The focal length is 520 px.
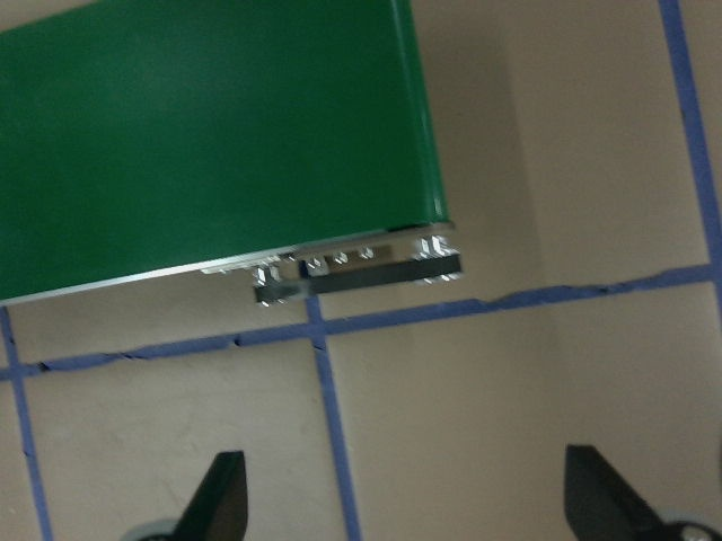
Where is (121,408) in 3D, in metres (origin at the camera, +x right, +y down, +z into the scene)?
(-0.175, 0.100, 0.374)

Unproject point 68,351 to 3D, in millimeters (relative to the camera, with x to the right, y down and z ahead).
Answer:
(-217, 59, 380)

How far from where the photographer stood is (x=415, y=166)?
257 millimetres

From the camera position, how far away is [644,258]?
11.82 inches

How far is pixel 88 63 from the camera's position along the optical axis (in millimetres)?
285

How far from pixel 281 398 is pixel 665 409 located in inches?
9.25

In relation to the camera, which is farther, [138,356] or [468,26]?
[138,356]

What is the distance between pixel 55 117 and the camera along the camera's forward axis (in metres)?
0.29

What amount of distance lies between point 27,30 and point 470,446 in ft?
1.17

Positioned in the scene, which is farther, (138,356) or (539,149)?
(138,356)

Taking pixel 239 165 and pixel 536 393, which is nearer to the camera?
pixel 239 165

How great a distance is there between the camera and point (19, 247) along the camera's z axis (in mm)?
298

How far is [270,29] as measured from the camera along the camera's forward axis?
0.871 ft

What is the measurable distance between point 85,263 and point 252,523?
207 mm

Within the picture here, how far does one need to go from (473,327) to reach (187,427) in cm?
20.9

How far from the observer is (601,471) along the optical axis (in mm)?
128

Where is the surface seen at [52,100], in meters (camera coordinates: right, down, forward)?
(-0.175, -0.095, 0.291)

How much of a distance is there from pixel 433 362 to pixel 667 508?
0.16m

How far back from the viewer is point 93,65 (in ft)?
0.94

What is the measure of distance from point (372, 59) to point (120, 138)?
0.471ft

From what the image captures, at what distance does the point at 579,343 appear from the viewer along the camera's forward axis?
31.0cm

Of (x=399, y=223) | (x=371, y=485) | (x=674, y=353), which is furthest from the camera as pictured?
(x=371, y=485)

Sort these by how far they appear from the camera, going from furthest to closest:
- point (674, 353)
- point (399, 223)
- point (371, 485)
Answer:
point (371, 485)
point (674, 353)
point (399, 223)
